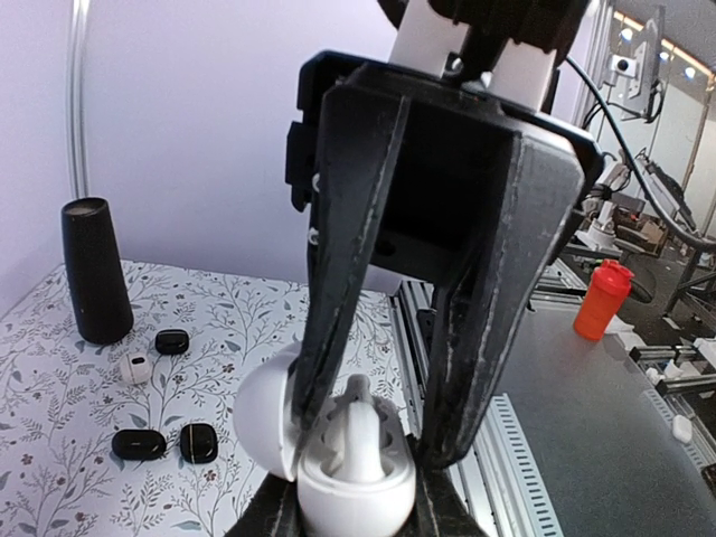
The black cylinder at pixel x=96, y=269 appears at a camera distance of 0.45 metres.
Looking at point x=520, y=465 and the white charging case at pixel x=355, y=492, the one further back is point x=520, y=465.
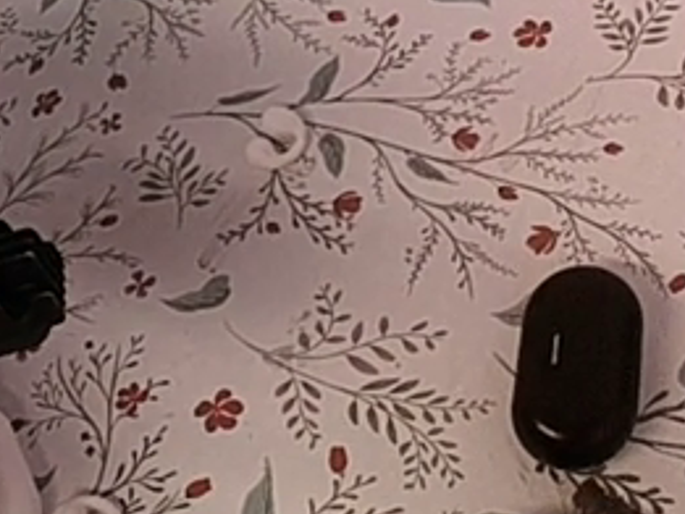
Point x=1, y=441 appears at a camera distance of 0.31 metres.
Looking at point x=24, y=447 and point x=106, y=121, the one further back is point x=106, y=121.
